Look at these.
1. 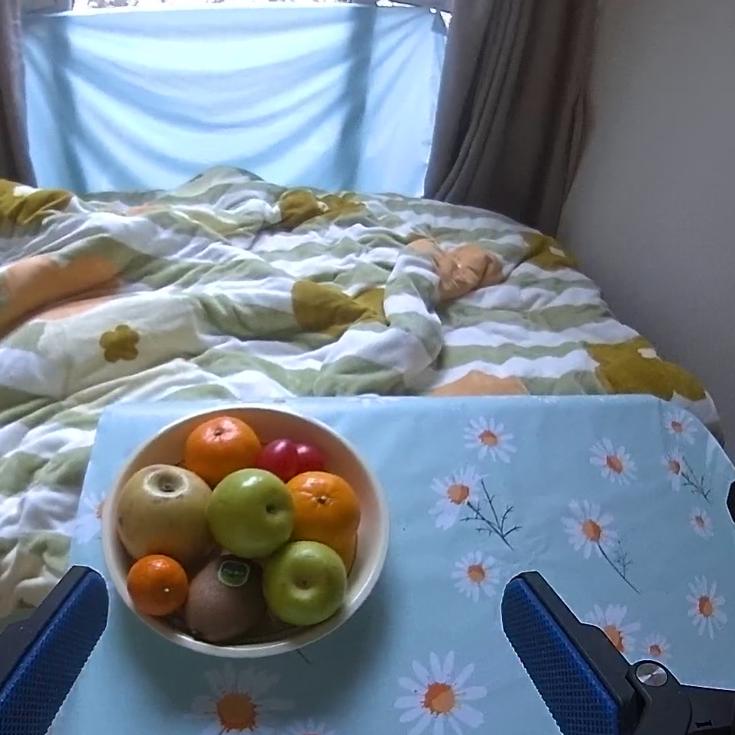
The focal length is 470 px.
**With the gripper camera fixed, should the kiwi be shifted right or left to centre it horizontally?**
right

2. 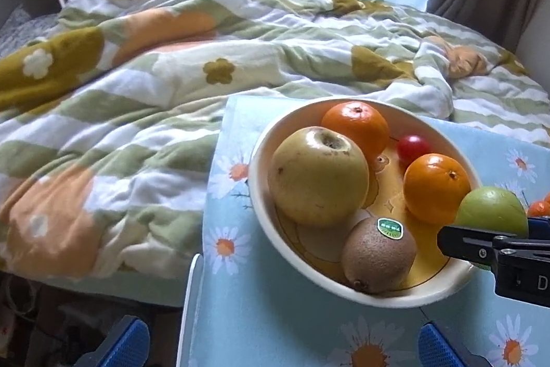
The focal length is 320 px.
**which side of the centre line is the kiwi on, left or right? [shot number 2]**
right

